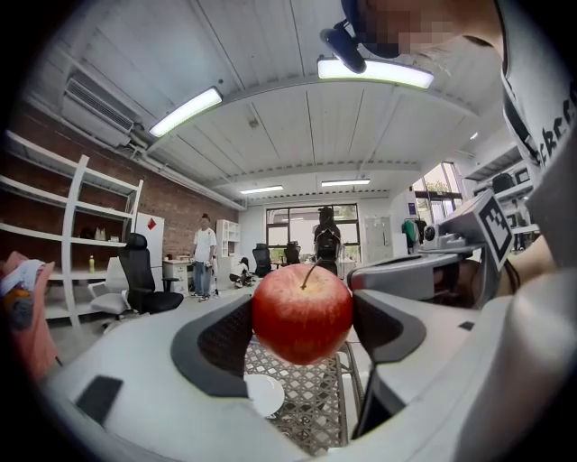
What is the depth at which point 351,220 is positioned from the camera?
14.224 feet

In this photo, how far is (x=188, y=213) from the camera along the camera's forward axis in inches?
104.67

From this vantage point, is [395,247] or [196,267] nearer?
[196,267]

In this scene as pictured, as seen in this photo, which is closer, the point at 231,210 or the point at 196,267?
the point at 196,267

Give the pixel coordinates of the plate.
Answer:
(264, 395)

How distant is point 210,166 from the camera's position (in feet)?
8.16

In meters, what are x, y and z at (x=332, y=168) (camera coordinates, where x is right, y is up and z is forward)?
(0.712, 1.284, 2.660)

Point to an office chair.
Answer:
[135, 280]

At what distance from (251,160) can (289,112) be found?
1.30m

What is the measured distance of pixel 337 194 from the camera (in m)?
4.34

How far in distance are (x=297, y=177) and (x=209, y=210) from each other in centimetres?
250.7

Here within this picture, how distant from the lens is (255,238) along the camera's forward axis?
447.3 cm

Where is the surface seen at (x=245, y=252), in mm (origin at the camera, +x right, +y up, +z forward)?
(-1755, -751, 4386)

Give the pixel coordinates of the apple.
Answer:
[302, 312]

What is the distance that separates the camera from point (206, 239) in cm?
211.8

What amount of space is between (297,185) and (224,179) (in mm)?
1959

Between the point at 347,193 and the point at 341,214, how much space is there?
72.2cm

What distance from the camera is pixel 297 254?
3.16m

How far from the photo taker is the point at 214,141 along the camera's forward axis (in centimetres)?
181.1

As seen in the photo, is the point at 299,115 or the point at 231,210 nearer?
the point at 299,115
